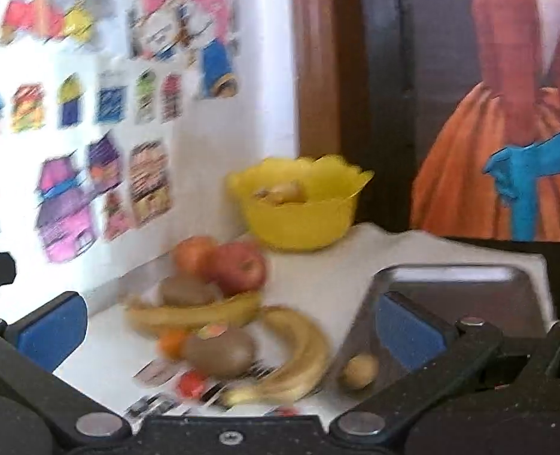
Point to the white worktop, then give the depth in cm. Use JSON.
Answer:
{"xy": [322, 272], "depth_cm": 62.0}

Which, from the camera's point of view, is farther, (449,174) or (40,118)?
(449,174)

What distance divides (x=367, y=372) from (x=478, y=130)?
73.7 cm

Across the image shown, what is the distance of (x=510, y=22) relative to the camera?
2.681 feet

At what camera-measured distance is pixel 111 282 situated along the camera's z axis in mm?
514

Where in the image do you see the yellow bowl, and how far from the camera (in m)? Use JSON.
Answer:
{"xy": [298, 209], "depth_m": 0.628}

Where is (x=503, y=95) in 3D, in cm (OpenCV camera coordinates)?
(50.0, -27.6, 87.0)

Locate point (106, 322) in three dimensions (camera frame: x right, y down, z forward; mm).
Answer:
(-194, 112, 475)

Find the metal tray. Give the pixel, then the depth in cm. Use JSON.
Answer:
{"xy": [490, 296], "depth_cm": 50.4}

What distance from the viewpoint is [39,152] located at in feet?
1.314

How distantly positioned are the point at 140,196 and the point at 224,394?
292 millimetres

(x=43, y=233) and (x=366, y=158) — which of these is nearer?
(x=43, y=233)

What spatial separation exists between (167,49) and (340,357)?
0.443 meters

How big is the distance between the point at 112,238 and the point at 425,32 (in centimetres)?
77.2

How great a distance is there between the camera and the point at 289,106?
2.625 feet

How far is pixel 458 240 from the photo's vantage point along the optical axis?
3.266ft

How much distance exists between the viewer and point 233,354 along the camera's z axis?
0.373m

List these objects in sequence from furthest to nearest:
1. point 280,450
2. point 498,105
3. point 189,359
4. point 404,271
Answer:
point 498,105, point 404,271, point 189,359, point 280,450

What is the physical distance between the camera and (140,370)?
1.298 feet

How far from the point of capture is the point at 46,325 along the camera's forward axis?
101 mm
